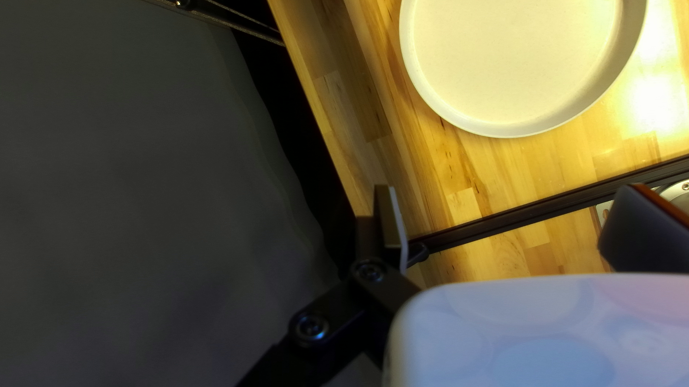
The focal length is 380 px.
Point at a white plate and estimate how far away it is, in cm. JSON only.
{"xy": [515, 61], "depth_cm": 43.0}
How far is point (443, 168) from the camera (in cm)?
48.2
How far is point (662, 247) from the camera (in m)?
0.12
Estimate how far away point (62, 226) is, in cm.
31.3
